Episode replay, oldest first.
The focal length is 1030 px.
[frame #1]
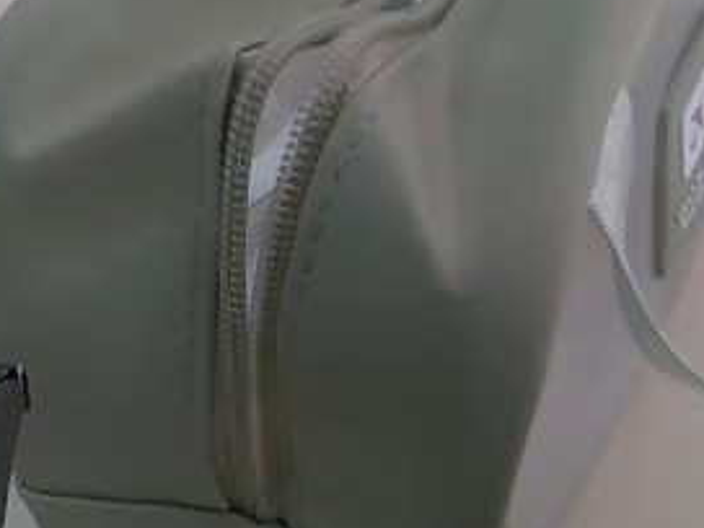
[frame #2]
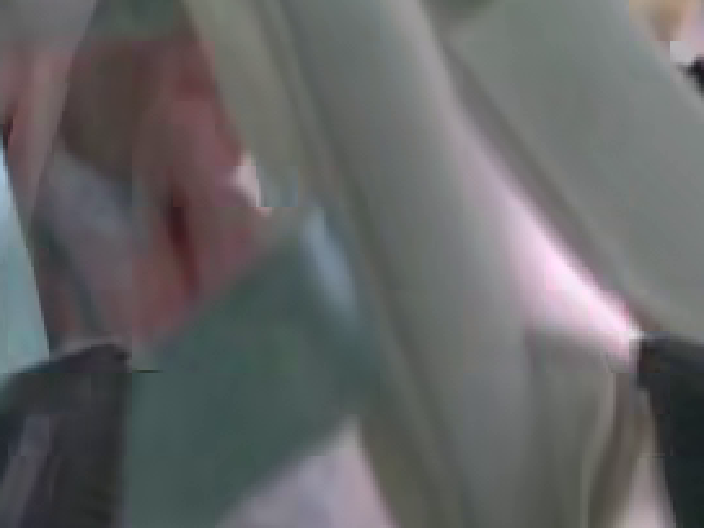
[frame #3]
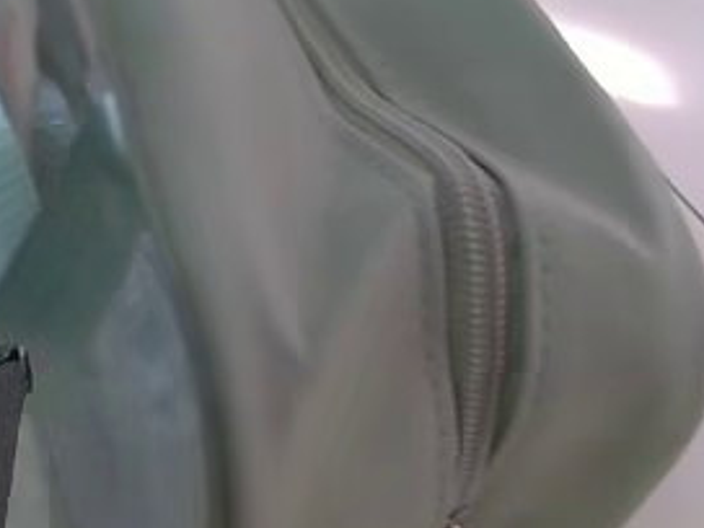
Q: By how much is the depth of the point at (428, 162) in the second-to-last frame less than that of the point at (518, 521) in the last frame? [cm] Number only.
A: 5.0
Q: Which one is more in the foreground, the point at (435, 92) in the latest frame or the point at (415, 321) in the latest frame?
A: point at (415, 321) in the latest frame
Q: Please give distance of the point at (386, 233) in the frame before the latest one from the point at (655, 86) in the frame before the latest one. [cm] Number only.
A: 6.3
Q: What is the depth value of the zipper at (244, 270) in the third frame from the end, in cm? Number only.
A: 12.1
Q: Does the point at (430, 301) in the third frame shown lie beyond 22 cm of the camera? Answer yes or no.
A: No.
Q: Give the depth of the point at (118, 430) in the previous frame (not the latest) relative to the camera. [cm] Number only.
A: 8.7
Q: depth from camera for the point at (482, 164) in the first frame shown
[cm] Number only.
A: 12.0
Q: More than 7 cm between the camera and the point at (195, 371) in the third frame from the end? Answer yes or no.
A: Yes.
